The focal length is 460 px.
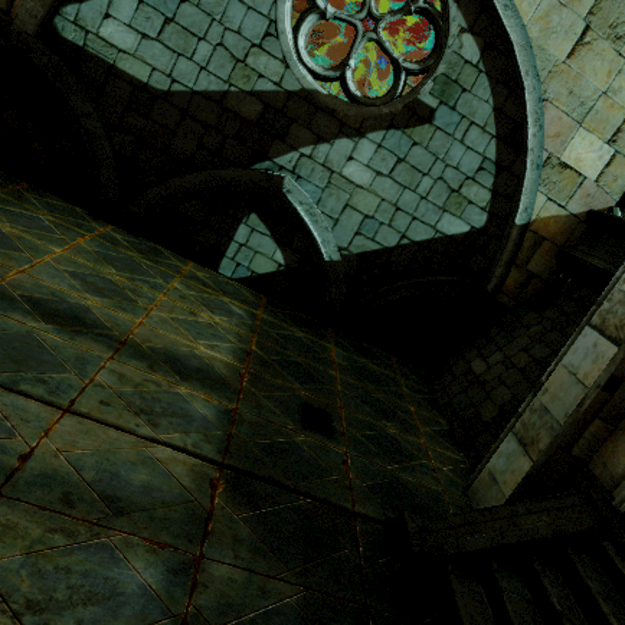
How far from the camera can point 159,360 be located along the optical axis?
5512 millimetres

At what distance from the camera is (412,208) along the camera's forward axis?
836cm

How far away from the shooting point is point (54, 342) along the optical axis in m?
4.96

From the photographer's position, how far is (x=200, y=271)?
8381 millimetres

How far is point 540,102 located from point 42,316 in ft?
26.9

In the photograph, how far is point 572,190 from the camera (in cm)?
818

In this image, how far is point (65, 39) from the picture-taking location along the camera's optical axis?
289 inches

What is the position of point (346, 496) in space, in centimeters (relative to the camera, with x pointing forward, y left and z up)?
(498, -39, -190)

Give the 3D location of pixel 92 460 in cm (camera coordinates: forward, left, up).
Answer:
(397, 169, -113)

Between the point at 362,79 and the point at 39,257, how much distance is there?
2170cm

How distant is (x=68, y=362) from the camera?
481 cm

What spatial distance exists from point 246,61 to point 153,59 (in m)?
1.47

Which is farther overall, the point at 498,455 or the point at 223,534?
the point at 498,455

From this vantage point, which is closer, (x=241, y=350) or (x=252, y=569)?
(x=252, y=569)

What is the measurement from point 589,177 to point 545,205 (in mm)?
985

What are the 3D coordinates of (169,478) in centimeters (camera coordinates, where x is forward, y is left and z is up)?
(414, 116, -136)

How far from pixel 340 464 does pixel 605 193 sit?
23.8 ft

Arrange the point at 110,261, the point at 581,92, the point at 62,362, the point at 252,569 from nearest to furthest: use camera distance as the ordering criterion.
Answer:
the point at 252,569 → the point at 62,362 → the point at 110,261 → the point at 581,92

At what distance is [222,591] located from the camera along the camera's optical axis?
351 cm

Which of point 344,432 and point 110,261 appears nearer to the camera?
point 344,432

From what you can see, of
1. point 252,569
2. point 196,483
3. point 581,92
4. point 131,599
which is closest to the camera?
point 131,599

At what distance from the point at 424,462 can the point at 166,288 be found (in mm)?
4474

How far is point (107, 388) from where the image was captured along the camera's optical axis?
474cm
